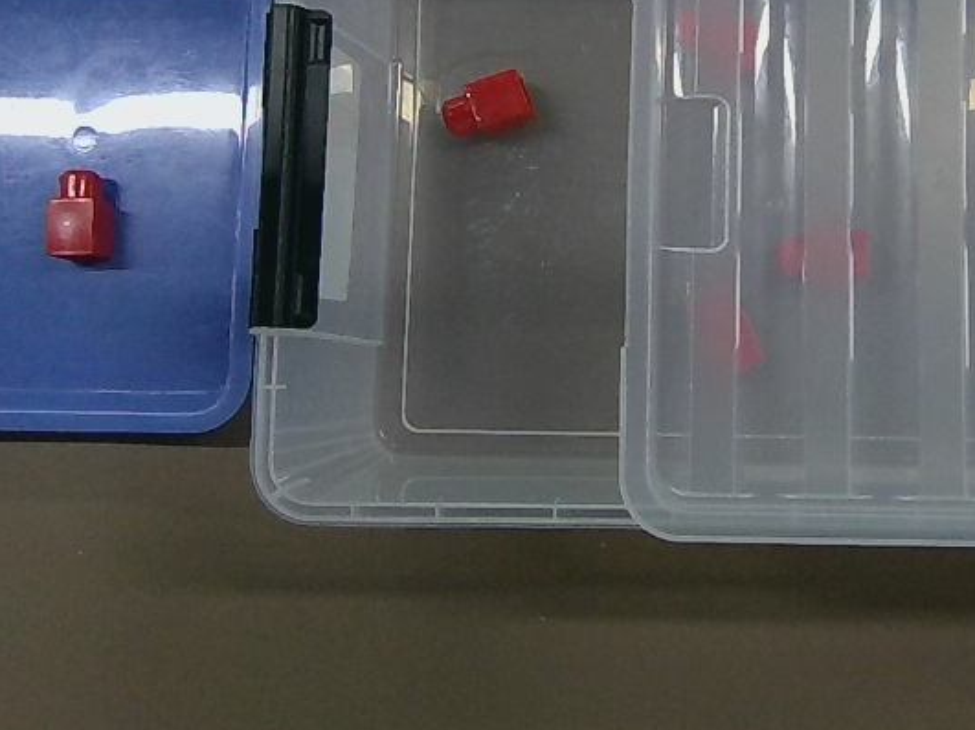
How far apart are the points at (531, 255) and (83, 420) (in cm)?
30.6
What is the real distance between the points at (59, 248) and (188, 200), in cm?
8.4
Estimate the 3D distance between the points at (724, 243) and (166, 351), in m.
0.410
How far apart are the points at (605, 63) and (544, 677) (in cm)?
41.1
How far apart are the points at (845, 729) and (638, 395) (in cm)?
31.6
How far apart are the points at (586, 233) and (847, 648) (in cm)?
32.2
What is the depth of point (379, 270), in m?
0.848
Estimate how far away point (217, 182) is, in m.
0.851
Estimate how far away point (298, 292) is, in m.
0.684
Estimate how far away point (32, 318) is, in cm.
84.3
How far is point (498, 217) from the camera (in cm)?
85.4
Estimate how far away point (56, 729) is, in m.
0.812
